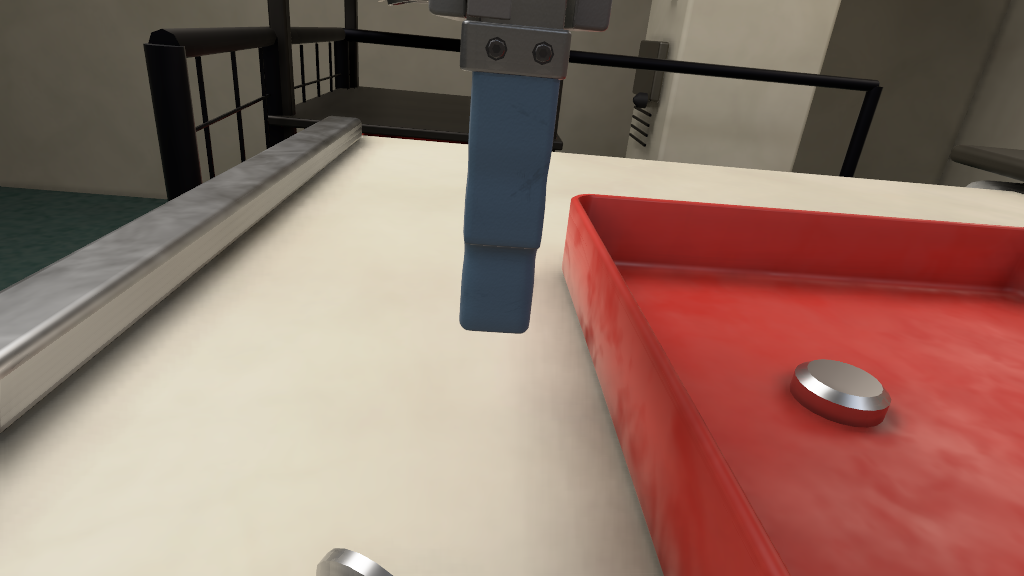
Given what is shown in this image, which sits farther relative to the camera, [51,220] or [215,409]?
[51,220]

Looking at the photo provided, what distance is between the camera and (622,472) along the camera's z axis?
0.239 metres

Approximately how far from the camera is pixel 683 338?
13.46 inches

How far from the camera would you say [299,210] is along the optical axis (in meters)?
0.514

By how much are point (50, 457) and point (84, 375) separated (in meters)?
0.058

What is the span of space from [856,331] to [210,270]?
42.6 centimetres

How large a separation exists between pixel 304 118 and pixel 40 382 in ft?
3.457

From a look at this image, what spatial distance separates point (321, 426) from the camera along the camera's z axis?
249 millimetres

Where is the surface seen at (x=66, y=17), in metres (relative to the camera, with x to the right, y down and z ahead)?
(-2.138, -1.298, 2.761)

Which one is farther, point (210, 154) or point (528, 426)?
point (210, 154)

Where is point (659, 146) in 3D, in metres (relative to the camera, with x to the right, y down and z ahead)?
(0.577, -0.553, 2.249)

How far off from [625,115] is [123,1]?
98.72 inches

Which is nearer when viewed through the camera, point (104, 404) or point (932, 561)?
point (932, 561)

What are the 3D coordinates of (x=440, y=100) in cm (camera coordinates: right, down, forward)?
(-20.9, -54.9, 168.3)

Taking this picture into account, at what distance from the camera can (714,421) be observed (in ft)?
0.879

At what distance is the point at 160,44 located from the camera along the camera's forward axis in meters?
0.693

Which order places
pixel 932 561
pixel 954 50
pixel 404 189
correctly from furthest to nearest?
1. pixel 954 50
2. pixel 404 189
3. pixel 932 561

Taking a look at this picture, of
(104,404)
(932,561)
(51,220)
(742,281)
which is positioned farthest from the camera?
(51,220)

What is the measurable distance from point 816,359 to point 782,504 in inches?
5.45

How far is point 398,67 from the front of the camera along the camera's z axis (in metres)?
2.898

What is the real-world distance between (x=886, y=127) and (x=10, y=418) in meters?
3.740

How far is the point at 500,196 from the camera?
0.494 feet

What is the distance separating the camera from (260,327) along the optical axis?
0.321 metres
